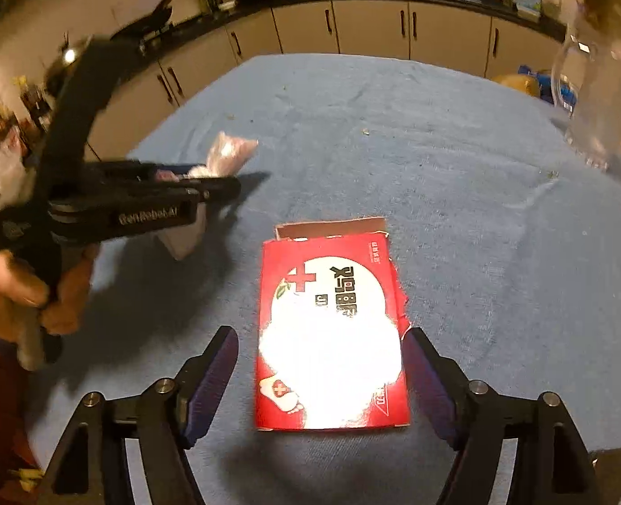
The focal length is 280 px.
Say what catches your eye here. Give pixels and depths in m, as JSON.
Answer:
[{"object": "red carton", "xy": [331, 329], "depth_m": 0.123}]

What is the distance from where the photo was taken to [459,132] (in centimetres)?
22.9

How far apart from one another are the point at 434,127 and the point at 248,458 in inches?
12.27

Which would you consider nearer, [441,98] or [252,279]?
[252,279]

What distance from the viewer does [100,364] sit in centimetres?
15.9

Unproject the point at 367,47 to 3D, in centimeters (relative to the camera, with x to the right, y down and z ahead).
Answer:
(27.3, -101.3, 105.7)

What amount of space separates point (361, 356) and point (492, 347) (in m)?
0.085

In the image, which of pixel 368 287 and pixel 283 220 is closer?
pixel 368 287

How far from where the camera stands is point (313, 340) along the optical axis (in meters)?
0.122

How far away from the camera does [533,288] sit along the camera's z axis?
0.139 m

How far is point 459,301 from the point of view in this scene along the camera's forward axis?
5.78 inches

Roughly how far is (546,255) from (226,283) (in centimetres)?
23.6

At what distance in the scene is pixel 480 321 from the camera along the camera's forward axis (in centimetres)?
13.8

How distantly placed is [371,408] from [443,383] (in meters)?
0.043

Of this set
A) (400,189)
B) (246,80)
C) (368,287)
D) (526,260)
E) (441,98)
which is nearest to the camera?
(368,287)

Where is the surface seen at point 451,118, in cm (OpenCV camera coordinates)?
(15.1, -14.6, 24.3)

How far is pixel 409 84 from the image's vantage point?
0.293m

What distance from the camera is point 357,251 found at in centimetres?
14.0
